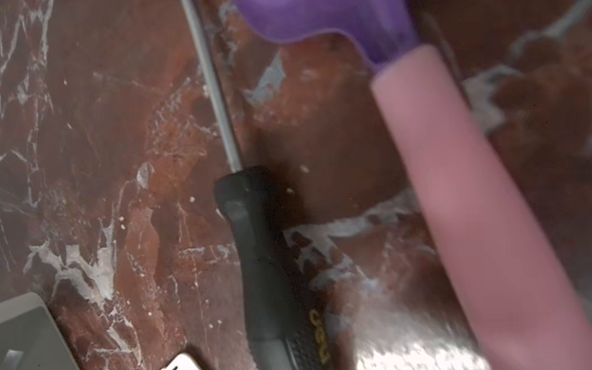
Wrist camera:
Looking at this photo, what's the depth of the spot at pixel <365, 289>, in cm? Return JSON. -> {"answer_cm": 13.1}
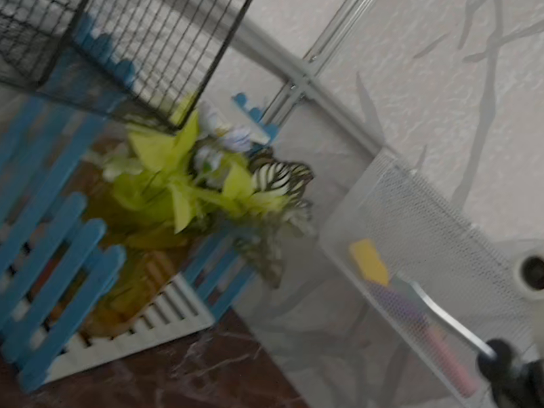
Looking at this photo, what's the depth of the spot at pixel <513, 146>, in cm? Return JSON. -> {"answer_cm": 66.6}
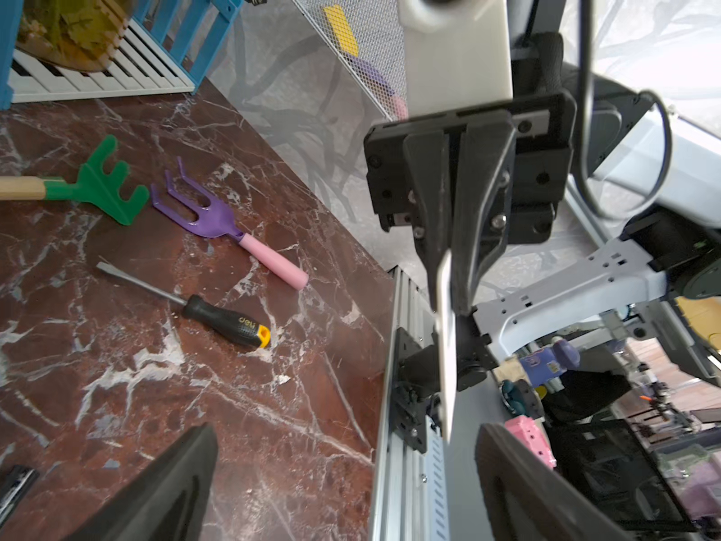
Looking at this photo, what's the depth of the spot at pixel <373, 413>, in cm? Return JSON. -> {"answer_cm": 40.7}
